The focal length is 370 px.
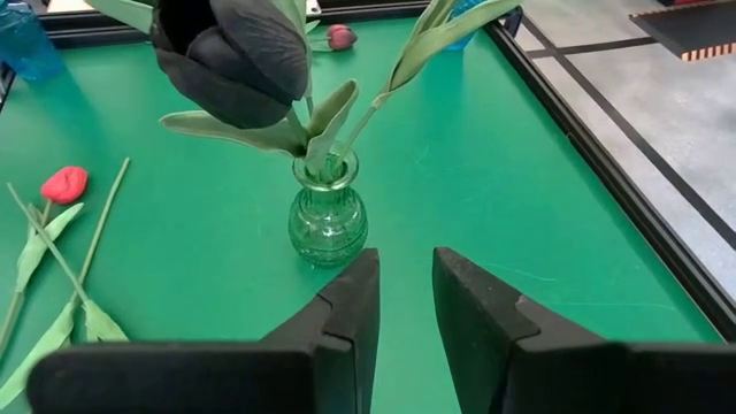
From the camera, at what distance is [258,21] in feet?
0.284

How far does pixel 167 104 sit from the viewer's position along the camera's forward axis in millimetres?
502

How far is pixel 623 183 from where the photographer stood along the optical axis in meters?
0.447

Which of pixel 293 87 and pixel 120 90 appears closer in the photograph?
pixel 293 87

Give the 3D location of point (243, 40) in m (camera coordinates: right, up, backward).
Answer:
(-0.028, 0.037, -0.084)

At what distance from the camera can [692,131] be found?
5.925 feet

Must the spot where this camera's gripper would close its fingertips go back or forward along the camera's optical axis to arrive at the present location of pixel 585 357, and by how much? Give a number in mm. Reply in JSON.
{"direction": "back", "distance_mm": 63}

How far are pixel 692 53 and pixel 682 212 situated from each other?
1.316m

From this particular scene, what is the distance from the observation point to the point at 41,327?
32.9 cm

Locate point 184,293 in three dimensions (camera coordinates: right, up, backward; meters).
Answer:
(-0.173, -0.086, -0.355)

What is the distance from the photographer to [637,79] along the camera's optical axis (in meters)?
2.027

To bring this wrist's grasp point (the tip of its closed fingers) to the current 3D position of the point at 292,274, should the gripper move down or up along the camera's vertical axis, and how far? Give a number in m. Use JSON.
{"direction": "down", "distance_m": 0.052}

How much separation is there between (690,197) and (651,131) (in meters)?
0.394

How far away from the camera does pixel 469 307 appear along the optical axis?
0.079 meters

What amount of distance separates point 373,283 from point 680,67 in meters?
2.831

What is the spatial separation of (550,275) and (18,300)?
1.675 ft

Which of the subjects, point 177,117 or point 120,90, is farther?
point 120,90

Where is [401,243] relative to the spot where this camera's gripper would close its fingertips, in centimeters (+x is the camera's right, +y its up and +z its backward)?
(2.8, -2.3, -29.2)

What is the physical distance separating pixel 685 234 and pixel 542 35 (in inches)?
54.70

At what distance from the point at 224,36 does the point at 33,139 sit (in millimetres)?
525

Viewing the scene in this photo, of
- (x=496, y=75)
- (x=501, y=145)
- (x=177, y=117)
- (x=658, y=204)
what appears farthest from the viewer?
(x=658, y=204)

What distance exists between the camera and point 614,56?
2.150 metres

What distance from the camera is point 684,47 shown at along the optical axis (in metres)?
2.217

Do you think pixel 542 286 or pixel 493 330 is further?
pixel 542 286

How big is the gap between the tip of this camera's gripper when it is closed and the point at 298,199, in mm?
234

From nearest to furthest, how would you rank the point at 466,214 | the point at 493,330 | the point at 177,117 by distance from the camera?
the point at 493,330 → the point at 177,117 → the point at 466,214

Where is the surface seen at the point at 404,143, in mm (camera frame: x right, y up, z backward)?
(49, 79, -487)
